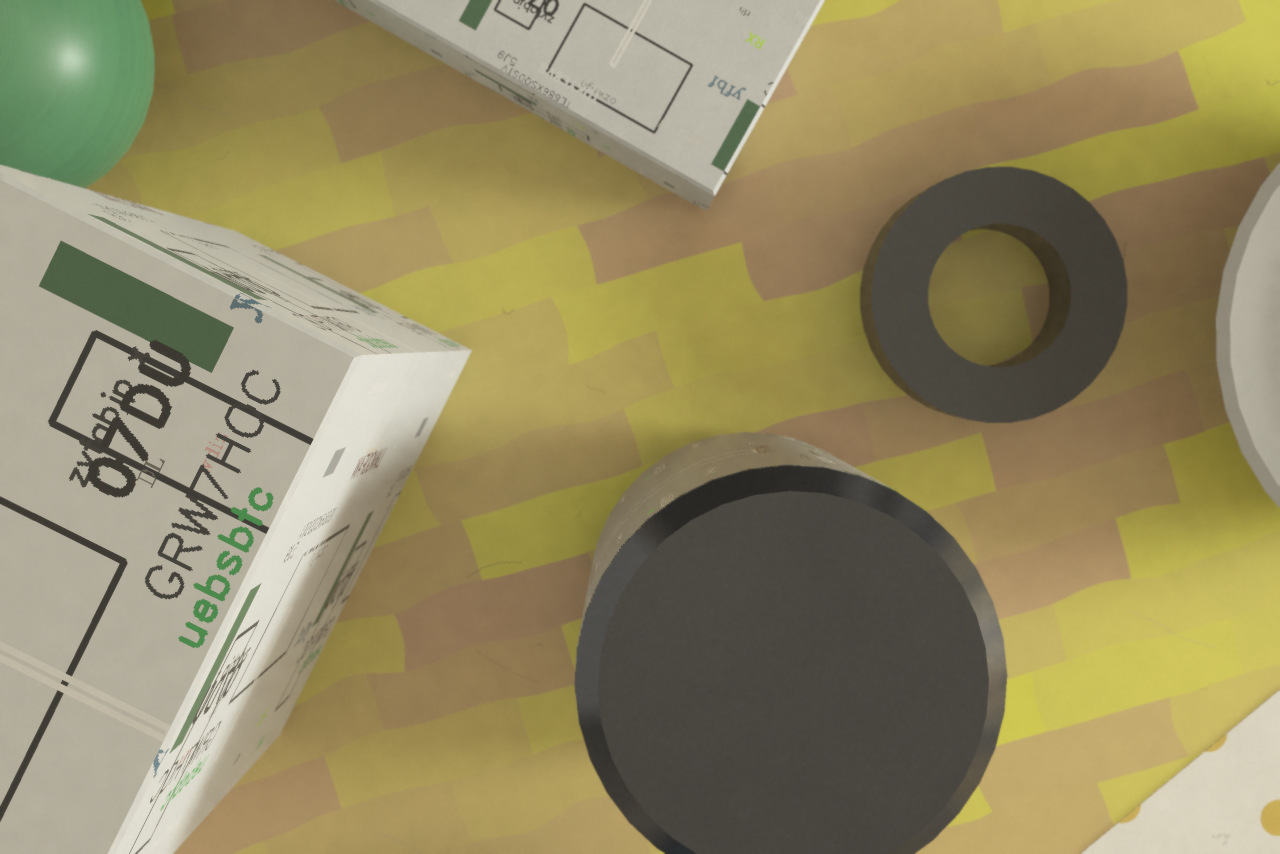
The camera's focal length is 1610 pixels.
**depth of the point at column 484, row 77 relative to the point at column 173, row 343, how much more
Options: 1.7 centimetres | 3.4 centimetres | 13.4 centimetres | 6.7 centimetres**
13.4 centimetres

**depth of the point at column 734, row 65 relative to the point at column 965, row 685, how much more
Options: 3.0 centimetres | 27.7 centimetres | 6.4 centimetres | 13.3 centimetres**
6.4 centimetres

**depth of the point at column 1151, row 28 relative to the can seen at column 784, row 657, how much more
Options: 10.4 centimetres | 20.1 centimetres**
10.4 centimetres

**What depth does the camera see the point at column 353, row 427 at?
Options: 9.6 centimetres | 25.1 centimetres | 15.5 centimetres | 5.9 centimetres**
25.1 centimetres

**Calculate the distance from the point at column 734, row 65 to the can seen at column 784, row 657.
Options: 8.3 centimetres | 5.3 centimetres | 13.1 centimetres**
13.1 centimetres

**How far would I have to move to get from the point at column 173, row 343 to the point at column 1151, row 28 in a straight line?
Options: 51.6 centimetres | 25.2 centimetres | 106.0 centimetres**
25.2 centimetres

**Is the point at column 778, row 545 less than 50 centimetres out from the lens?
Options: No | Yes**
Yes

